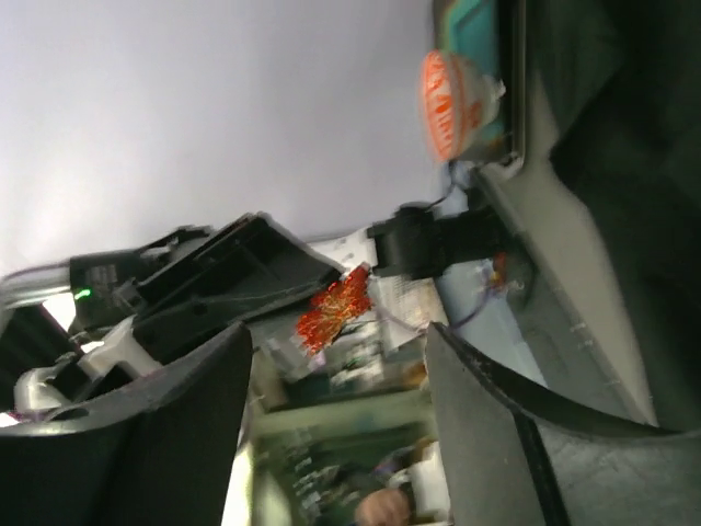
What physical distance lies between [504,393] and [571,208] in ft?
1.064

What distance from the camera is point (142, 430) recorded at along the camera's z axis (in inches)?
2.63

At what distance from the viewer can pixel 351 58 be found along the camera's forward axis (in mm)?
653

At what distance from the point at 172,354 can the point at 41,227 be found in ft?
2.378

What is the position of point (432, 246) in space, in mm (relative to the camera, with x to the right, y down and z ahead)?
(93, -24, 491)

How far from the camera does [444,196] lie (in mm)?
739

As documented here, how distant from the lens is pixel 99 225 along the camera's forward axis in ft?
2.611

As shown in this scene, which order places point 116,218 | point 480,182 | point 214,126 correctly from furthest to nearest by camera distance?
point 116,218 → point 214,126 → point 480,182

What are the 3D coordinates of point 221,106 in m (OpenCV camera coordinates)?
(-0.204, -0.253, 0.677)

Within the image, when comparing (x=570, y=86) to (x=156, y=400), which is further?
(x=570, y=86)

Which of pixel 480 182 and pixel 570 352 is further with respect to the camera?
pixel 480 182

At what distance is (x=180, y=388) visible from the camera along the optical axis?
0.280ft

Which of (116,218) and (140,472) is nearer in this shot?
(140,472)

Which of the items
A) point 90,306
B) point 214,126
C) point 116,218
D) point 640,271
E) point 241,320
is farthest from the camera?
point 116,218

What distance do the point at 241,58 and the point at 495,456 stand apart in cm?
67.3

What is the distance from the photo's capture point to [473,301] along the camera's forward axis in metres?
0.694

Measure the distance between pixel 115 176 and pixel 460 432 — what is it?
2.566 feet

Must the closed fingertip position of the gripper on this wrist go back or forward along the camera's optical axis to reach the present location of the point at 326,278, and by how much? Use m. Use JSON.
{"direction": "forward", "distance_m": 0.047}

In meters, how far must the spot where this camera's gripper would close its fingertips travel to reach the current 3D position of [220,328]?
0.109

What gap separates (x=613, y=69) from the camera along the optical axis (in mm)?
245

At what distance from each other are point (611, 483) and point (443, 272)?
18.49 inches

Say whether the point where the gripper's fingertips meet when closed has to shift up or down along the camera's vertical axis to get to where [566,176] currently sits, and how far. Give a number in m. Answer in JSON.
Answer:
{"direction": "up", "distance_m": 0.079}

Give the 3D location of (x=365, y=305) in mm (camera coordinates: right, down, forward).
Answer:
(6, 16, 183)

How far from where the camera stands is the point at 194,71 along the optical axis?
63.1cm

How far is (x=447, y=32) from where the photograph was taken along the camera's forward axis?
1.751 feet

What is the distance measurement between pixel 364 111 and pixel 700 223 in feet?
1.894

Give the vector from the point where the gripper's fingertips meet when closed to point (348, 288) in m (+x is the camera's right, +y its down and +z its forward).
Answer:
(0.003, -0.011, 0.038)
